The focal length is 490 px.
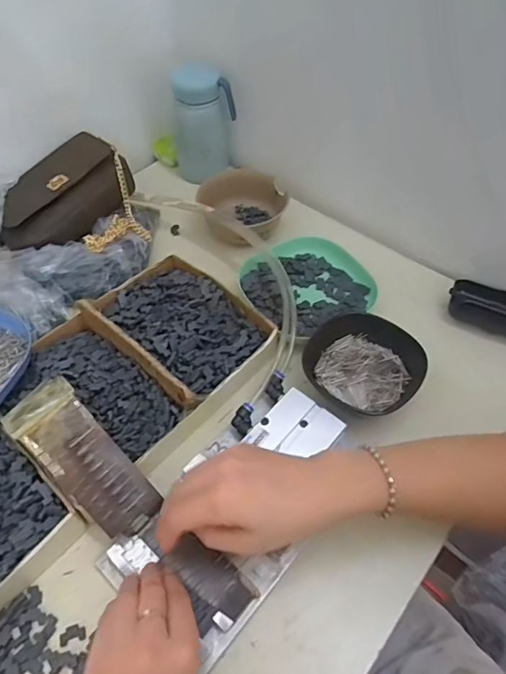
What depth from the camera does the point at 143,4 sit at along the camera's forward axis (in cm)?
65.7

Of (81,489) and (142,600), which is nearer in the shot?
(142,600)

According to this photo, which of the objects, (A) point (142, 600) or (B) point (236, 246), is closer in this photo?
(A) point (142, 600)

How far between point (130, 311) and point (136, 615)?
0.28 meters

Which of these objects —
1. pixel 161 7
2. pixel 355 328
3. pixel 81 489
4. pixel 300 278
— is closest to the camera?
pixel 81 489

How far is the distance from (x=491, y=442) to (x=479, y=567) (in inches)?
13.50

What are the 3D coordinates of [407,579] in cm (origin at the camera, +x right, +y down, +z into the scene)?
(11.7, 18.3, 37.5)

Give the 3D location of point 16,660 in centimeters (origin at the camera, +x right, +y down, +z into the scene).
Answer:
(-16.9, 23.2, 35.9)

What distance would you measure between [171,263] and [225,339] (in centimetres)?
11.7

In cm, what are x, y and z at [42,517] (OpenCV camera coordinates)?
(-16.6, 14.3, 39.2)

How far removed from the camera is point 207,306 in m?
0.52

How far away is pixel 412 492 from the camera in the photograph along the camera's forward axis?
0.37m

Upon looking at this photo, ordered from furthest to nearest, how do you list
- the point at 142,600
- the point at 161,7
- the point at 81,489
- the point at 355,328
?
the point at 161,7 > the point at 355,328 > the point at 81,489 > the point at 142,600

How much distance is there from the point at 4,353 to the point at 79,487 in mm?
154

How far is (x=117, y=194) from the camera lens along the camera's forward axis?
0.58 m

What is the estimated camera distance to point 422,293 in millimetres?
555

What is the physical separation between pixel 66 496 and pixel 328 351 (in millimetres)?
270

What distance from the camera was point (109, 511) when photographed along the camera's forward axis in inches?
15.24

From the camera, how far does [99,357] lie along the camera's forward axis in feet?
1.56

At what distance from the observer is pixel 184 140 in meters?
0.66

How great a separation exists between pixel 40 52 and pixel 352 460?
734 mm

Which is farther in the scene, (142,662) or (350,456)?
(350,456)

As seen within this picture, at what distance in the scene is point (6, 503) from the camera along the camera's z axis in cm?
39.3
